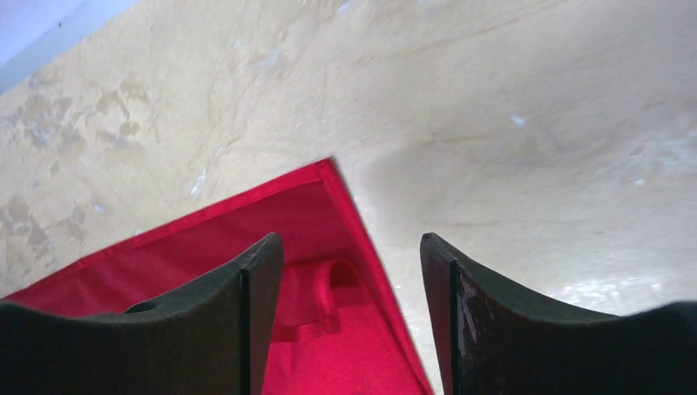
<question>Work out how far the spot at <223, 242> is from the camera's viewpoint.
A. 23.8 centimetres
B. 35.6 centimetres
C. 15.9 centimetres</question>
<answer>A.</answer>
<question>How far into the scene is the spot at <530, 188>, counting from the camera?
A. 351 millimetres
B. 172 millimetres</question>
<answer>B.</answer>
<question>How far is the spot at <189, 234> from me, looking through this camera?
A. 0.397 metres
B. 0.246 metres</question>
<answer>B.</answer>
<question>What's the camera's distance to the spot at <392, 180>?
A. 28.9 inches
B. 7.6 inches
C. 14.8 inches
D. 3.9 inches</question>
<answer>B.</answer>
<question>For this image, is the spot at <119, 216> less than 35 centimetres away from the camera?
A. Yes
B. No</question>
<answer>A.</answer>
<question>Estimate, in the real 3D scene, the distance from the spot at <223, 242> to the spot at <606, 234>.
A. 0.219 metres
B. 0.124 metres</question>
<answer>A.</answer>
